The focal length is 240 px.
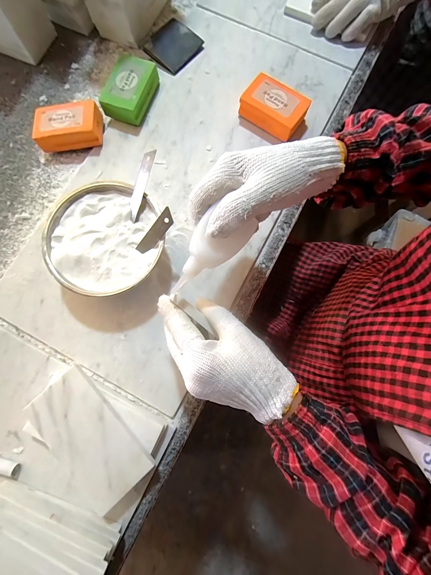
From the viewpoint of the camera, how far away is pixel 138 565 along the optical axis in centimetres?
94.7

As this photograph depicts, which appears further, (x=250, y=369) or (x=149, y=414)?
(x=149, y=414)

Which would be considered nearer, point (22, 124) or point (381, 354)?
point (381, 354)

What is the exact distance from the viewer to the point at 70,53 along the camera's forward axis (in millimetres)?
436

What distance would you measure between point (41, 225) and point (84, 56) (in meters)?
0.325

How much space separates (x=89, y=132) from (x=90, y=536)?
509mm

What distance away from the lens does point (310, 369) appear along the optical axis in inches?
14.97

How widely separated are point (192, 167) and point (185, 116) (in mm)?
94

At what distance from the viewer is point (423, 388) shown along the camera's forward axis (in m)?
0.176

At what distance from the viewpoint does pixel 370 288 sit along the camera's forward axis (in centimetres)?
31.5

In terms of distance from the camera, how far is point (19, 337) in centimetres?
33.1

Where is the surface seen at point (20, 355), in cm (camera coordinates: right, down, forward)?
(-25.9, 9.0, 32.6)

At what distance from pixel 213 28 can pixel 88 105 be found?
27.0cm

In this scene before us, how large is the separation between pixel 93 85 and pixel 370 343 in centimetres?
57.1

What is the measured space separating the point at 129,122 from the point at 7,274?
294mm

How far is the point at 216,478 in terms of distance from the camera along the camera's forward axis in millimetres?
1002

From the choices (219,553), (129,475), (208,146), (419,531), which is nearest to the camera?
(419,531)

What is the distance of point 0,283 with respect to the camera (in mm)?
346

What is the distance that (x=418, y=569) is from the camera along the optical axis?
182mm

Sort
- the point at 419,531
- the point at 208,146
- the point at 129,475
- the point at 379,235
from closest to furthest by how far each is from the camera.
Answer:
the point at 419,531
the point at 129,475
the point at 208,146
the point at 379,235

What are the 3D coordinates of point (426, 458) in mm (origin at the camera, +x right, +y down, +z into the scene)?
(140, 113, 162)

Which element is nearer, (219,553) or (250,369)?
(250,369)

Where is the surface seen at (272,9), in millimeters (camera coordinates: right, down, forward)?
(101, -494, 434)
